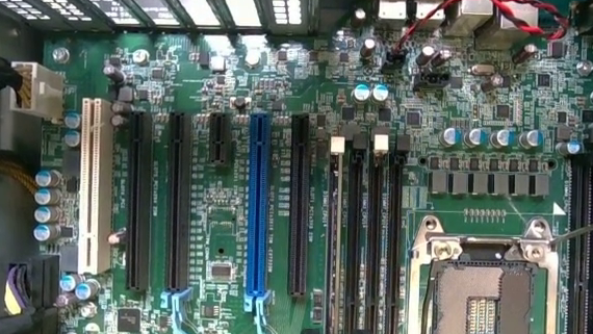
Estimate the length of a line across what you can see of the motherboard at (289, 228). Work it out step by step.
True size ≈ 26.9 cm
Edges: (36, 230), (567, 227)
Apparent size = √((567 − 36)² + (230 − 227)²) = 531 px
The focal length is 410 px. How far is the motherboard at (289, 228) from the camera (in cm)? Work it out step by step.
Depth = focal length × true size ÷ apparent size = 410 × 26.9 ÷ 531 = 20.8 cm
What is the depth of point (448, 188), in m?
0.207
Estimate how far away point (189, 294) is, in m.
0.211
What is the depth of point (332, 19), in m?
0.211
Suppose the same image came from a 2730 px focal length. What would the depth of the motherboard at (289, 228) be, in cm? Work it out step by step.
Depth = focal length × true size ÷ apparent size = 2730 × 26.9 ÷ 531 = 138.3 cm
